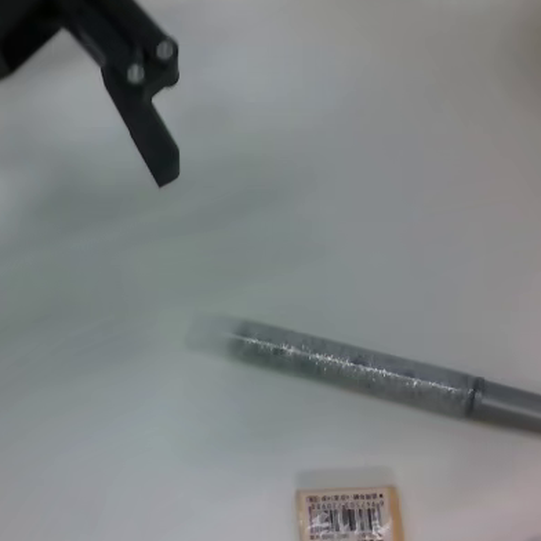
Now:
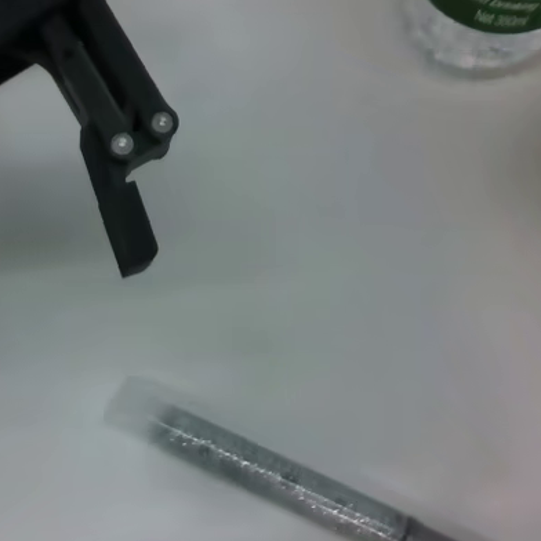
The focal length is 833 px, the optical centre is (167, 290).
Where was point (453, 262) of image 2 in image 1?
[480, 151]
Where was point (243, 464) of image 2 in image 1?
[315, 357]
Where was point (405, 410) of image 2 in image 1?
[457, 288]
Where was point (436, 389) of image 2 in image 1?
[484, 265]
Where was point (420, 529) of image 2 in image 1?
[488, 385]
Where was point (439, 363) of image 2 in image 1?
[482, 242]
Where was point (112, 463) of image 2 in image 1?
[198, 380]
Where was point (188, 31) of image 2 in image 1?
[203, 0]
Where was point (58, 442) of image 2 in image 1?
[148, 370]
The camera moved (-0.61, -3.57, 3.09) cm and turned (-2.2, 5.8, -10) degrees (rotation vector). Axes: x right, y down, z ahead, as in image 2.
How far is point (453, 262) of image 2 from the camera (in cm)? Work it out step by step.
In image 1: (480, 151)
Lens distortion: small
Corrected for the turn = (480, 151) rotated by (2.2, -5.8, 10) degrees = (410, 171)
Shift in y = 171 - 262 = -91 px
Pixels from centre = 171 - 290 = -119 px
Depth = (focal length * move down - pixels from centre * move ahead) / shift = (833 * (-3.57) - (-119) * 3.09) / (-91) = (-2973.81 - (-367.71)) / (-91) = -2606.1 / (-91) = 28.6 cm
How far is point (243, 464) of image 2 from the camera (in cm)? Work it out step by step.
In image 1: (315, 357)
Lens distortion: small
Corrected for the turn = (315, 357) rotated by (2.2, -5.8, 10) degrees = (219, 341)
Shift in y = 341 - 464 = -123 px
Pixels from centre = 341 - 290 = 51 px
Depth = (focal length * move down - pixels from centre * move ahead) / shift = (833 * (-3.57) - 51 * 3.09) / (-123) = (-2973.81 - 157.59) / (-123) = -3131.4 / (-123) = 25.5 cm
